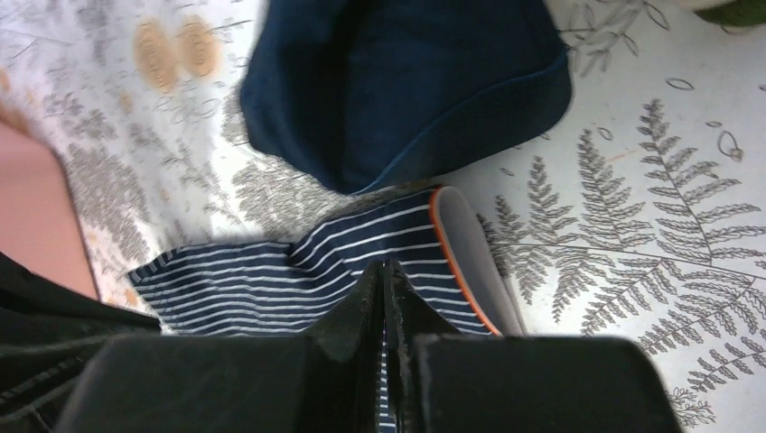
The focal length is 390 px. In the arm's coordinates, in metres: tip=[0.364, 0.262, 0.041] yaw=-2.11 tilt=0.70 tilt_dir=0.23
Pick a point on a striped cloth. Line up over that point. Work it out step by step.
Striped cloth: pixel (251, 288)
Going straight down, the gripper lands at: (403, 253)
Offset right in the picture: about -0.108 m
Offset up in the picture: about -0.054 m
Picture right, in the arm's axes = (cos(yaw), sin(yaw)) = (cos(-2.11), sin(-2.11)) = (-0.513, -0.858)
Picture up, in the arm's axes = (-sin(yaw), cos(yaw)) = (0.858, -0.513)
Move = offset right * picture right + offset up * picture up = -0.108 * (-0.513, -0.858) + (-0.054) * (0.858, -0.513) = (0.009, 0.120) m
Goal = tip + move = (0.364, 0.262) + (0.009, 0.120) = (0.373, 0.382) m
Distance to move = sqrt(0.009^2 + 0.120^2) = 0.120 m
Lined up already (within 0.02 m)? 0.120 >= 0.02, so no
